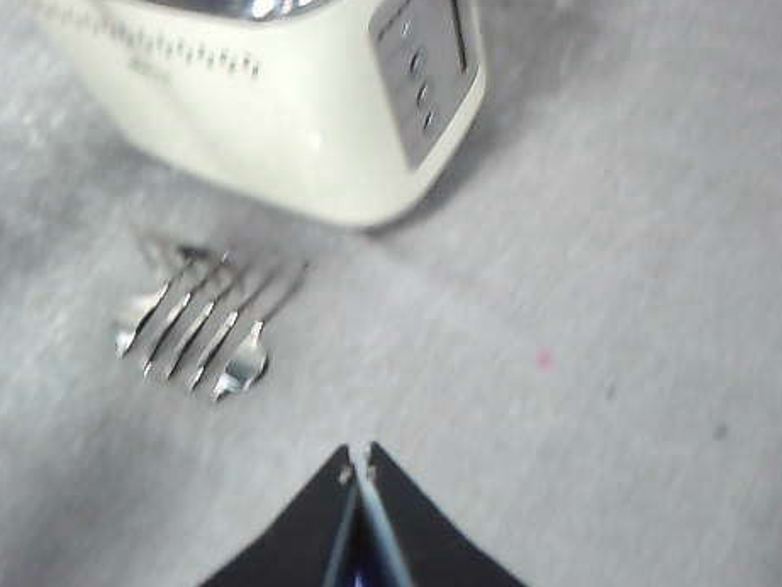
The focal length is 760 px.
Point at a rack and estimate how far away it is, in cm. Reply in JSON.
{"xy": [197, 321], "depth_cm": 47.1}
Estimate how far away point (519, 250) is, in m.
0.441
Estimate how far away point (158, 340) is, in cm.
47.0
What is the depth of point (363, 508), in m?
0.108
